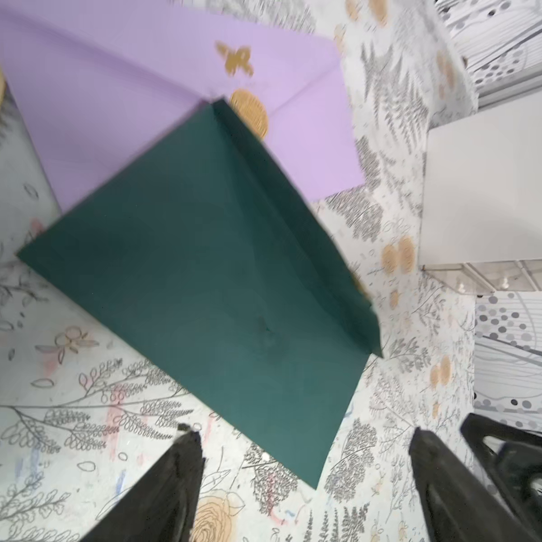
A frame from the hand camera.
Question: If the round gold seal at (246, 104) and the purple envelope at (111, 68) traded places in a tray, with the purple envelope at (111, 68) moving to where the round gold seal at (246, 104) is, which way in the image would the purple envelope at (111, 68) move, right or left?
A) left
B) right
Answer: B) right

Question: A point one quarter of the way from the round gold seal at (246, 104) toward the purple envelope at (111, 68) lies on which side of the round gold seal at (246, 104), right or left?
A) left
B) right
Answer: A) left

